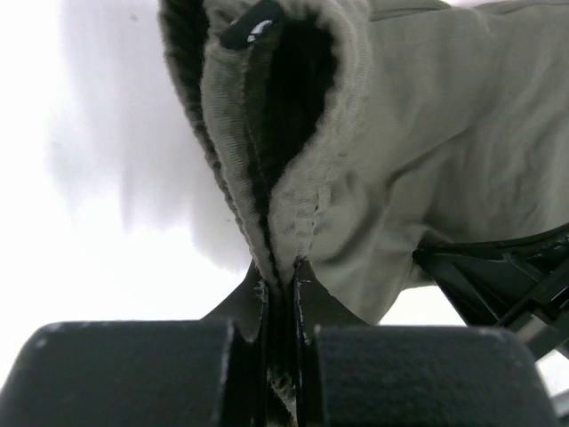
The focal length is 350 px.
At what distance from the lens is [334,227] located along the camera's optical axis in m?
0.253

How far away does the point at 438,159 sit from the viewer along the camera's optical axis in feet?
0.936

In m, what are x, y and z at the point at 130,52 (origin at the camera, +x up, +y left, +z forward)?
(0.086, 0.079, 0.181)

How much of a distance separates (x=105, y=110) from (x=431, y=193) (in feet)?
0.814

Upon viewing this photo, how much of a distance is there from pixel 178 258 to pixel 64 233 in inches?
2.44

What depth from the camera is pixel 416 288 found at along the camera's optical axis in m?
0.312

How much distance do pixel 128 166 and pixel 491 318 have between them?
25.0cm

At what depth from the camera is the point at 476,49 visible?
25.7 centimetres

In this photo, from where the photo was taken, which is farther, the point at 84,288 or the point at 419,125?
the point at 419,125

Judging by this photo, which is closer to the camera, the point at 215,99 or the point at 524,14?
the point at 215,99

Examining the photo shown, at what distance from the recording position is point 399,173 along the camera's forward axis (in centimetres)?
27.5

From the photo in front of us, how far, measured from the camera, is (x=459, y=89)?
0.868 ft

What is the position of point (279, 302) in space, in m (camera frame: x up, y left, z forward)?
(-0.025, 0.001, 0.102)

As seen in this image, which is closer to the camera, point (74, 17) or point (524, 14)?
point (74, 17)

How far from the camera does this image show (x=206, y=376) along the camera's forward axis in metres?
0.032

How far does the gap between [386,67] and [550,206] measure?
0.208 m

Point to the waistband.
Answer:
(293, 169)

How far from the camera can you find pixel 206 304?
0.228 m
